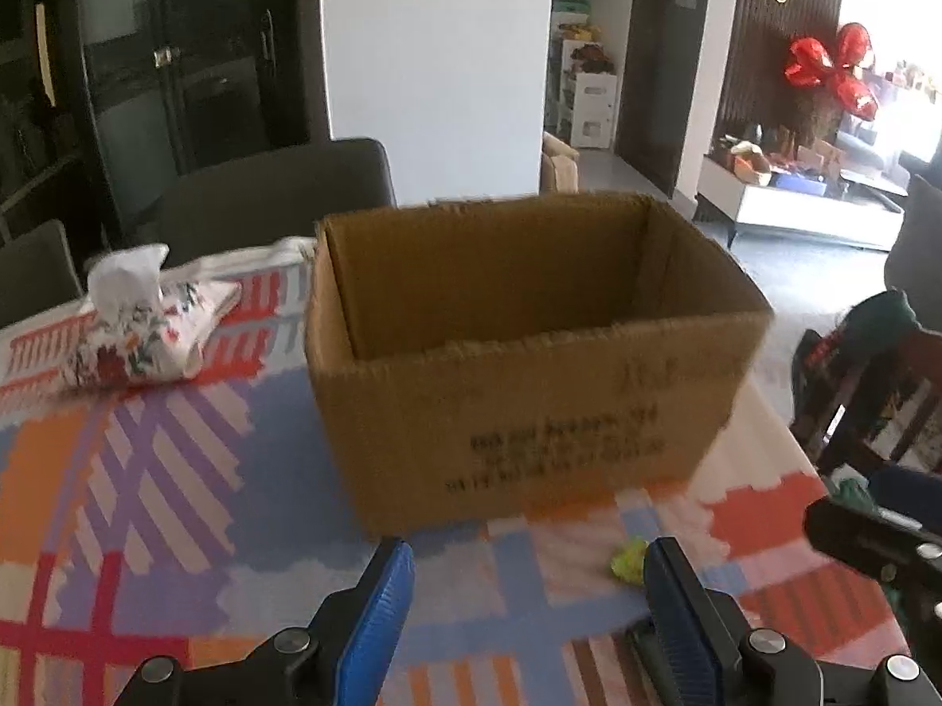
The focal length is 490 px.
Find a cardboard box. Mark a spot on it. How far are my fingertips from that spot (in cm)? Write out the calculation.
Where the fingertips would meet: pixel (527, 550), depth ≈ 13.1 cm
Cardboard box: pixel (505, 357), depth ≈ 19.9 cm
Ahead = object depth - fingertip depth = 19.9 - 13.1 = 6.8 cm
Right of the fingertips ≈ -0.9 cm
Down from the fingertips ≈ -6.1 cm
Total distance = sqrt(ahead^2 + right^2 + down^2) = sqrt(6.8^2 + (-0.9)^2 + (-6.1)^2) = 9.2 cm
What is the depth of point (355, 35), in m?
0.883
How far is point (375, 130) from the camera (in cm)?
110.0
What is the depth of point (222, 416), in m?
0.355
